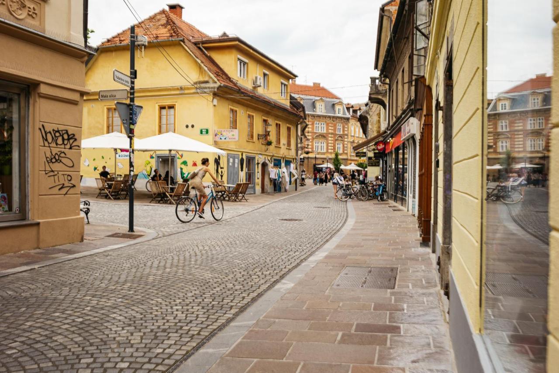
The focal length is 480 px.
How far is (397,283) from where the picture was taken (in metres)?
5.93

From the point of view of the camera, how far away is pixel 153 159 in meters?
26.0

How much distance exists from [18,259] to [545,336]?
7.60m

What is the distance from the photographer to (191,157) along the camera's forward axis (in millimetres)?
25156

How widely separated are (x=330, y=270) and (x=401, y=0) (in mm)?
12684

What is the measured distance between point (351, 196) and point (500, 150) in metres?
23.0

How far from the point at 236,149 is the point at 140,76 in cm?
663

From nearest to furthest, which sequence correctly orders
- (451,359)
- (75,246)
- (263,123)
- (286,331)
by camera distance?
1. (451,359)
2. (286,331)
3. (75,246)
4. (263,123)

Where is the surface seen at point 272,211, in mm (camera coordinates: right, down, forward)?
(-261, 901, 17312)

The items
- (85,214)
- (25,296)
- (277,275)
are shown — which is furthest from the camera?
(85,214)

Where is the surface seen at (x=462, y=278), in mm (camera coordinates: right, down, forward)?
(1126, 567, 2939)

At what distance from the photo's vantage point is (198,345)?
3.85 m

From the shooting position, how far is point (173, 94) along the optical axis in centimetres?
2564

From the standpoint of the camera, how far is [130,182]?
10883mm

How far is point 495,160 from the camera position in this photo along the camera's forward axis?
1941 millimetres

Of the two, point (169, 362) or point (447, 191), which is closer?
point (169, 362)

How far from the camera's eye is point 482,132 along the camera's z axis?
2.21m

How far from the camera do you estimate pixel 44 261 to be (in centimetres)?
714

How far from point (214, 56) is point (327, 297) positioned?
2521 centimetres

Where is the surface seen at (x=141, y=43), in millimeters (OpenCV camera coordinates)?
(-3711, -3834, 12836)

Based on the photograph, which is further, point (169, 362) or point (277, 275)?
point (277, 275)

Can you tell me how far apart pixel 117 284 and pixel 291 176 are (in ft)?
107

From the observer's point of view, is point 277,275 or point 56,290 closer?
point 56,290
